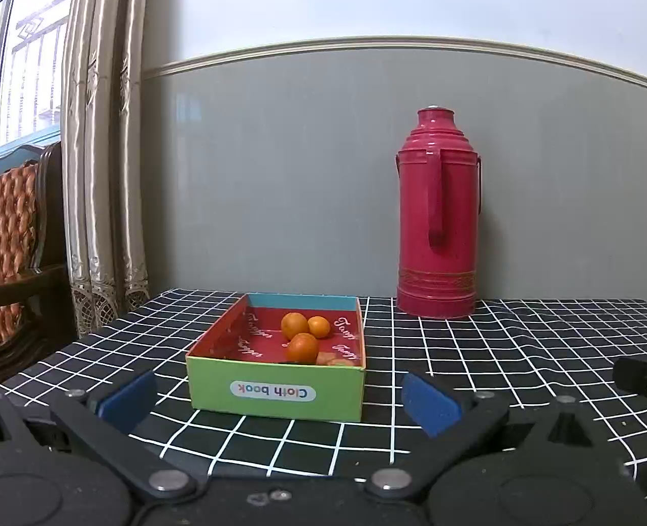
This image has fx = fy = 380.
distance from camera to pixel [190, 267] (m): 0.843
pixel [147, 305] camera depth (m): 0.675
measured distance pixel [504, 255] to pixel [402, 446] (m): 0.563
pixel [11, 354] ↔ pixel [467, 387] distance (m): 0.886
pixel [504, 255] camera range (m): 0.727
